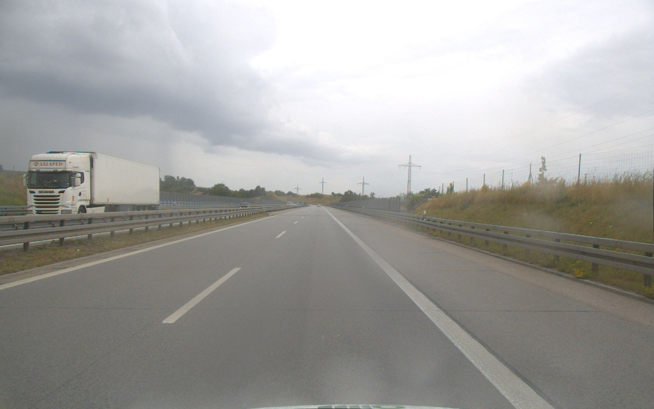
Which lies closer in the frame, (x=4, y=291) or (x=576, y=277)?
(x=4, y=291)

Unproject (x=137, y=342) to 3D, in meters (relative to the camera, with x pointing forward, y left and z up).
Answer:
(6.07, 2.15, -1.48)

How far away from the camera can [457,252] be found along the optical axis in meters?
18.0

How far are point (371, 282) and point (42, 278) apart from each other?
6.49m

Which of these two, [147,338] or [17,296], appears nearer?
[147,338]

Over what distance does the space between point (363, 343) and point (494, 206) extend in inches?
948

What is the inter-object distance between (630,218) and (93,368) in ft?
48.3

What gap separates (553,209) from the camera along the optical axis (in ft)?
68.5

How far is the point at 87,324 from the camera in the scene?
6.95 m

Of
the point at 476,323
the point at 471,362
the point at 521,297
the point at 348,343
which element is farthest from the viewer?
the point at 521,297

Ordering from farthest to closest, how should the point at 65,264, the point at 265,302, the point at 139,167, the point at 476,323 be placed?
the point at 139,167, the point at 65,264, the point at 265,302, the point at 476,323

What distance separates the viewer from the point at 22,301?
845 centimetres

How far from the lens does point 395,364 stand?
209 inches

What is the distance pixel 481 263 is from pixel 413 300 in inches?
245

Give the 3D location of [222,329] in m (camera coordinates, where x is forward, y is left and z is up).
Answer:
(6.73, 1.34, -1.49)

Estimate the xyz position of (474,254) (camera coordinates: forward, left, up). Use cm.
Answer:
(1756, -453, -163)

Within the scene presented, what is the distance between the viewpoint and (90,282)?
10416 mm

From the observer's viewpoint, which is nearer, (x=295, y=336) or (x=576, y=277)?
(x=295, y=336)

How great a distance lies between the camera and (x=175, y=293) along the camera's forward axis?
9.40 metres

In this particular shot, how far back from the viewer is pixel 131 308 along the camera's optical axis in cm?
789

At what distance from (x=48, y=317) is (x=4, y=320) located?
1.75ft

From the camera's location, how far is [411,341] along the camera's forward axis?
6152mm

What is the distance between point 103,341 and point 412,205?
51.1 m
